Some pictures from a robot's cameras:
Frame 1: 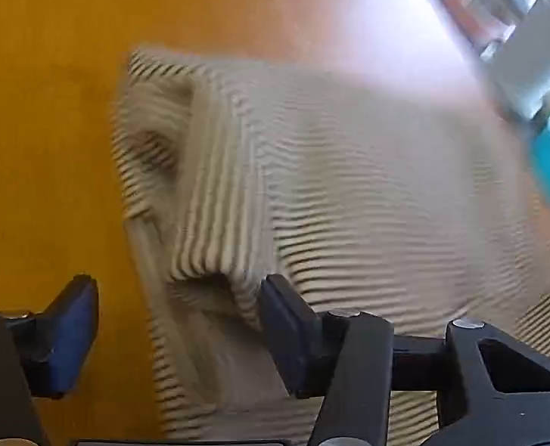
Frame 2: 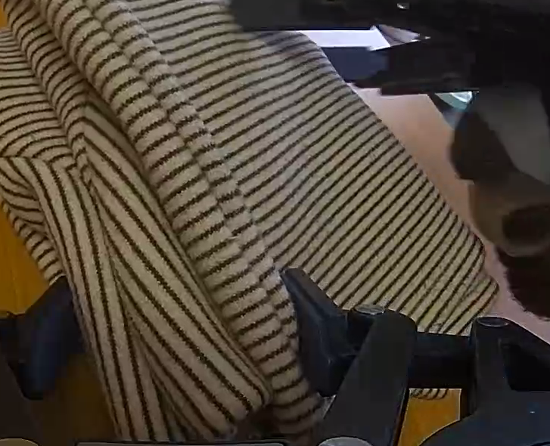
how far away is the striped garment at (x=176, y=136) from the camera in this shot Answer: ~12.4 cm
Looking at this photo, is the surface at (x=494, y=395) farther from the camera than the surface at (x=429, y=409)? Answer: no
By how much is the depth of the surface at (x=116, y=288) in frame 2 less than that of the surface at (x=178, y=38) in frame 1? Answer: 18.0 cm
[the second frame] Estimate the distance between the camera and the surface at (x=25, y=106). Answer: ~13.9 cm
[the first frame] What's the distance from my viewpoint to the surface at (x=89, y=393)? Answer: ~18.5 cm
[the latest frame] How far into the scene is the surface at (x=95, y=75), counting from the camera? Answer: ~12.6 cm
